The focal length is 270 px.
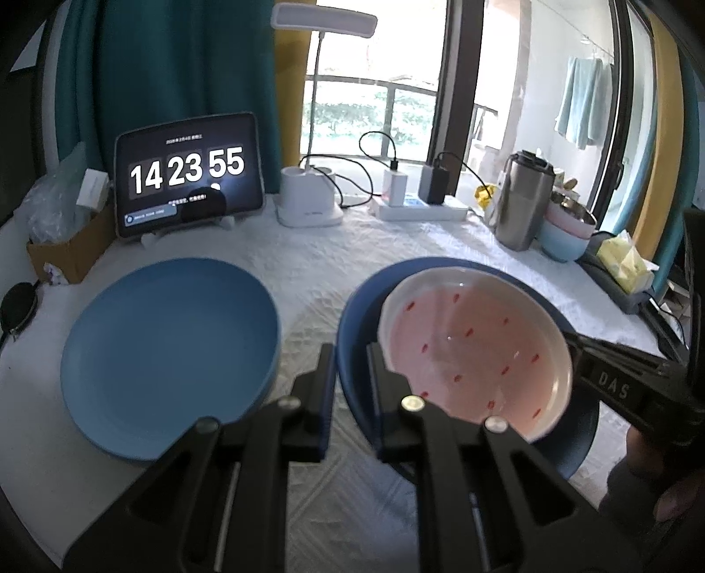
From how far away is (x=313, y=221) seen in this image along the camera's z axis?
39.6 centimetres

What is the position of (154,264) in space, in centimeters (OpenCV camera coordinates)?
(-19.3, -2.0, 21.6)

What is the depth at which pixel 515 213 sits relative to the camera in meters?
0.378

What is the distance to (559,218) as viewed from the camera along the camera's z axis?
1.137ft

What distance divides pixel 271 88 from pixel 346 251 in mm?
291

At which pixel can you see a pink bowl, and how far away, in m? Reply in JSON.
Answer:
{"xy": [476, 353], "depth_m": 0.166}

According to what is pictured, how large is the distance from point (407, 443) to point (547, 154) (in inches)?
113.93

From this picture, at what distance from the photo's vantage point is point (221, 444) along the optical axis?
0.199 ft

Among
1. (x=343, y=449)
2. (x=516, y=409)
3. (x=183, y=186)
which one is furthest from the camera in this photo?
(x=183, y=186)

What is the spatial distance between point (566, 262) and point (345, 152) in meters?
1.846

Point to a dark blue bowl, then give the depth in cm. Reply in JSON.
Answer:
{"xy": [358, 315], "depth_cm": 13.8}

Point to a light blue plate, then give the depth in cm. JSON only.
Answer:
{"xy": [168, 353], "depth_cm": 18.4}

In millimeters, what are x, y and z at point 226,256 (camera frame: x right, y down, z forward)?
(-155, -35, 312)

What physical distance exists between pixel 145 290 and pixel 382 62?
2082 mm

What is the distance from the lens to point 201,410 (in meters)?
0.153

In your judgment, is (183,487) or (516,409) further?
(516,409)

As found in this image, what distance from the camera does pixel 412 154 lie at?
1.996m

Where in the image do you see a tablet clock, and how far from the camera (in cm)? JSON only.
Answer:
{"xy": [190, 176], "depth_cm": 33.5}

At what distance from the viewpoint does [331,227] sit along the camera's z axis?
403 mm

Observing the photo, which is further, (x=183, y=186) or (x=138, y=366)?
(x=183, y=186)

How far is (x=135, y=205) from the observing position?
296mm
